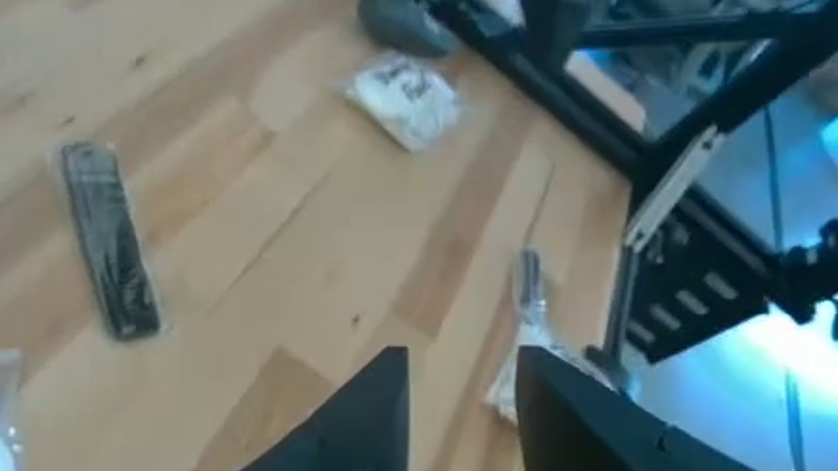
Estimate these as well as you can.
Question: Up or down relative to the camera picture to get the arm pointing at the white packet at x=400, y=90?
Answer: up

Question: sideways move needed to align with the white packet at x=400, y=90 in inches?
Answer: 1.0 left

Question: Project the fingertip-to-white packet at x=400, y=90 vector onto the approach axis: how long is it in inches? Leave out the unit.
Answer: 17.7

